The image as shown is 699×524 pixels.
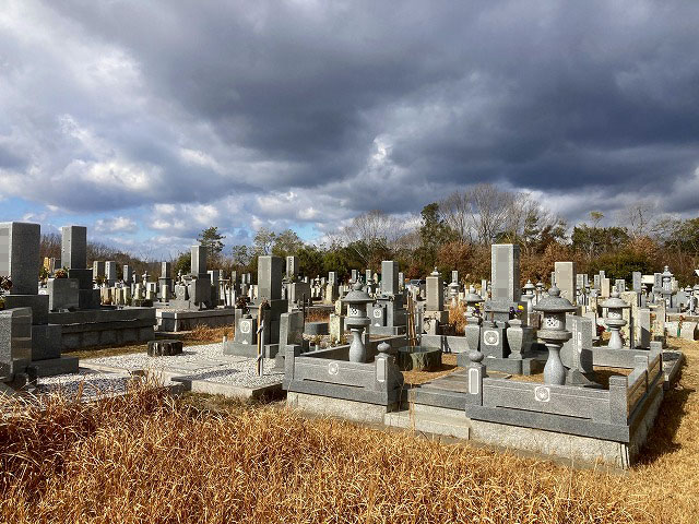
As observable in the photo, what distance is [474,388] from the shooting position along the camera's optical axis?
22.3 feet

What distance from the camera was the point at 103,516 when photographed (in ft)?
11.6

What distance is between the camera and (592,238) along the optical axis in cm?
5262

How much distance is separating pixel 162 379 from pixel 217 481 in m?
4.57

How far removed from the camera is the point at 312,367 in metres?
8.22

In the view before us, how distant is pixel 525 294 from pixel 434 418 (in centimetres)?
1299

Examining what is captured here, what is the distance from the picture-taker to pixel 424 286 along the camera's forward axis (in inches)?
1480

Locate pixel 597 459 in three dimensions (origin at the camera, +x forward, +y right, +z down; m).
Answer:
(5.86, 3.11, 2.47)

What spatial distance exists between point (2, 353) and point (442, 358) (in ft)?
32.3

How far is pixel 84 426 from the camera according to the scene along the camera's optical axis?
5.39m

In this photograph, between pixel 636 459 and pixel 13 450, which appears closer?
pixel 13 450

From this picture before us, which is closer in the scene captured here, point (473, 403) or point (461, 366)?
point (473, 403)

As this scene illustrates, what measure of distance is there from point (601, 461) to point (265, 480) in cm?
425

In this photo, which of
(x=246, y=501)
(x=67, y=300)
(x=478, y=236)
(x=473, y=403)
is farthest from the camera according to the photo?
(x=478, y=236)

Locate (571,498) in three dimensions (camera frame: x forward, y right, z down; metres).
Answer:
(3.92, 1.86, 1.98)

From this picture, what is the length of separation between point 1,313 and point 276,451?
6.54 m

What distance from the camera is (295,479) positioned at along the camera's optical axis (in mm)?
4250

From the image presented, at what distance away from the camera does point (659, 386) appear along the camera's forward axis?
28.3 feet

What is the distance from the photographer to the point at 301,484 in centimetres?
427

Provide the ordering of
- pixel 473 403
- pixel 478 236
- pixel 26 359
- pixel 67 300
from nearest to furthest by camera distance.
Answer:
pixel 473 403 → pixel 26 359 → pixel 67 300 → pixel 478 236

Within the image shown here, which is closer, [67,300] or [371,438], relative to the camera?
[371,438]

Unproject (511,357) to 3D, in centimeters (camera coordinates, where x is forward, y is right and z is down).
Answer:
(1093, 378, 223)

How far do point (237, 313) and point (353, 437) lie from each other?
9954 millimetres
